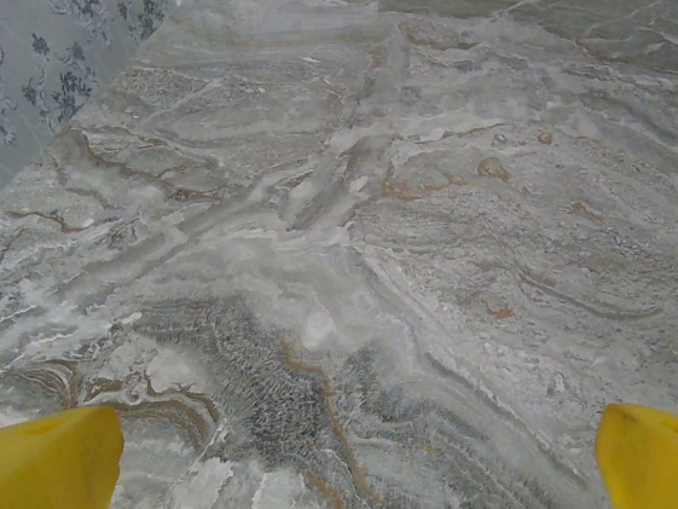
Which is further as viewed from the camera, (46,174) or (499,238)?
(46,174)

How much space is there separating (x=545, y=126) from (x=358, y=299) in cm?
13.2

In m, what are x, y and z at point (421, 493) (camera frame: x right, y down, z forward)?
(0.024, 0.069, 0.135)

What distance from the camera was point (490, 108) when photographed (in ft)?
0.790

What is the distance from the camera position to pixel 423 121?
0.239 m

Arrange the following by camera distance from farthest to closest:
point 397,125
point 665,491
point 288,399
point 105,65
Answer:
1. point 105,65
2. point 397,125
3. point 288,399
4. point 665,491

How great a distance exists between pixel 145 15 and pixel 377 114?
27.1 cm

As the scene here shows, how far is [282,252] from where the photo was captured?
19.6 centimetres

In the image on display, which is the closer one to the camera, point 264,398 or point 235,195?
point 264,398

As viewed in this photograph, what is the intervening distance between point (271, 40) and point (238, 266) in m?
0.183

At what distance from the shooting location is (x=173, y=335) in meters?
0.177

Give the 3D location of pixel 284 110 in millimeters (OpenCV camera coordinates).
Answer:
(-29, -78, 257)

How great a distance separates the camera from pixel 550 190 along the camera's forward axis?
20.2 centimetres

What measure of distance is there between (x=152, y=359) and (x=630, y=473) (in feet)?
0.487

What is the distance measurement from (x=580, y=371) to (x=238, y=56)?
26.1 centimetres

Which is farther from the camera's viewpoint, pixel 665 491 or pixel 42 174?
pixel 42 174

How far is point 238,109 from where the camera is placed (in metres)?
0.262

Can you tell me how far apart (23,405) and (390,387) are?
0.128 meters

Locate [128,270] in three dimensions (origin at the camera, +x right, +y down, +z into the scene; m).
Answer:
(-0.087, 0.007, 0.198)

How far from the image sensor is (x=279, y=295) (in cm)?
18.3

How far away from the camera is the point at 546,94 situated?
0.243 meters

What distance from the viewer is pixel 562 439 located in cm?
14.0

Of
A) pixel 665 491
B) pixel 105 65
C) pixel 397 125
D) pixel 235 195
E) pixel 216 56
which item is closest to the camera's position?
pixel 665 491
